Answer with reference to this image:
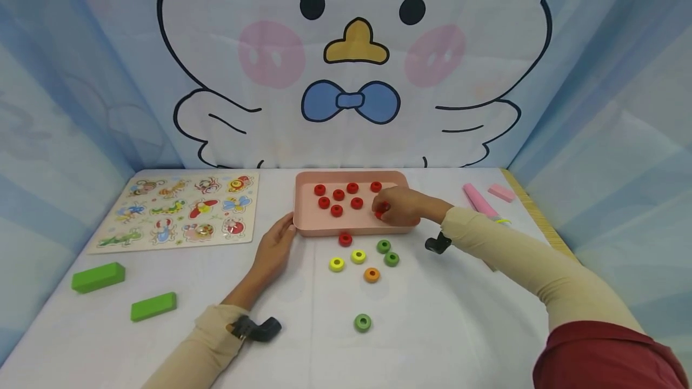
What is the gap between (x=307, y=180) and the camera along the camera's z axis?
2.113 feet

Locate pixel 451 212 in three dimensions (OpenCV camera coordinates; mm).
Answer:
(179, 30, 435)

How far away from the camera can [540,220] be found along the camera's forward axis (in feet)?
2.087

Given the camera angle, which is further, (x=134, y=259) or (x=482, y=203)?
(x=482, y=203)

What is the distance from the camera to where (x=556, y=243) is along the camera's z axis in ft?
1.896

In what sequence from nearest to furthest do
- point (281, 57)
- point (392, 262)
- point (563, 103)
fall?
point (281, 57) < point (392, 262) < point (563, 103)

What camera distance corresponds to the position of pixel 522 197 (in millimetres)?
684

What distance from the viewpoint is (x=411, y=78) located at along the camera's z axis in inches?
20.56

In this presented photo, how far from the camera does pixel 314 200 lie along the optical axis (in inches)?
24.37

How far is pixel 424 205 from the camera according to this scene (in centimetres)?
46.4

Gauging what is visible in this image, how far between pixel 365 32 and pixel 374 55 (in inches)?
1.75

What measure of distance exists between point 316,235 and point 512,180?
568 millimetres

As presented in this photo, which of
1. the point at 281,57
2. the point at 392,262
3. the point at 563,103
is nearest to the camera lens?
the point at 281,57

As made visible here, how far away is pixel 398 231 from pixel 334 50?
1.373 feet

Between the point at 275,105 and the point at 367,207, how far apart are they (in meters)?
0.318

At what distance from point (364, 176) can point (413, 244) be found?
0.219m

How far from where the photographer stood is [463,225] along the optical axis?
40.9 centimetres

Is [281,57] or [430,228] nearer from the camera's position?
[281,57]

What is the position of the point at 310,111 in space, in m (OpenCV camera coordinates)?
(-0.072, -0.205, 0.568)

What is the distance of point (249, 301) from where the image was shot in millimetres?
426

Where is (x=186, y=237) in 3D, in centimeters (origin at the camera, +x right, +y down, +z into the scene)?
(-31.7, 9.1, 52.9)

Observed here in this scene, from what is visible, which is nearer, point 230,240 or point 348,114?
point 230,240

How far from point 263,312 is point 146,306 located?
187 mm
